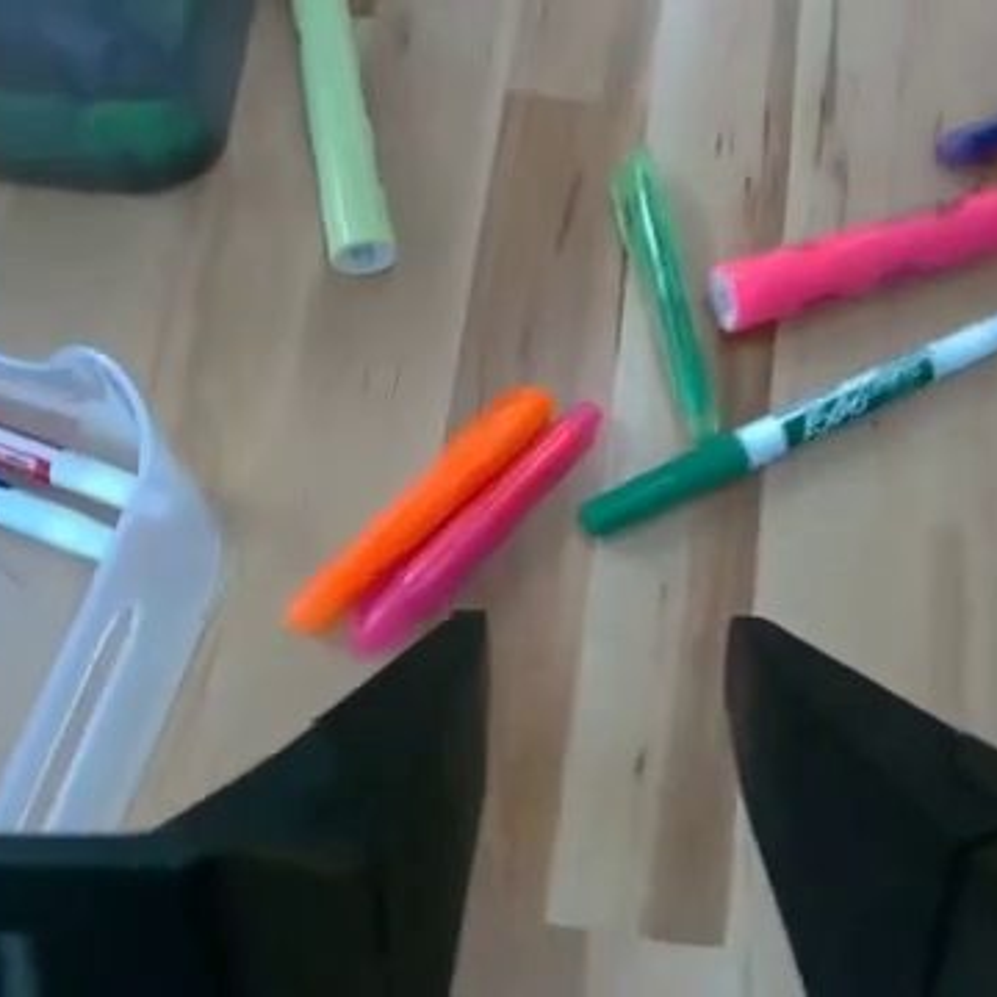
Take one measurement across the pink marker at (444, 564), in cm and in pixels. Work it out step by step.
Real span: about 8.9 cm
Edge pixels: (359, 650), (598, 411)
Apparent span = sqrt((598 - 359)^2 + (650 - 411)^2) = 338 px
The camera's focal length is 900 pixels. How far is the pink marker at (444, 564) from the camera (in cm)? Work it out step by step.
Distance = focal length * real span / apparent span = 900 * 8.9 / 338 = 23.7 cm
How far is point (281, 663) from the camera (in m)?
0.228
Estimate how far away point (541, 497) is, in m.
0.240
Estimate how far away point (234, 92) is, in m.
0.264
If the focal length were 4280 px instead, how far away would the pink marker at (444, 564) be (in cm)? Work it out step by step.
Distance = focal length * real span / apparent span = 4280 * 8.9 / 338 = 112.7 cm
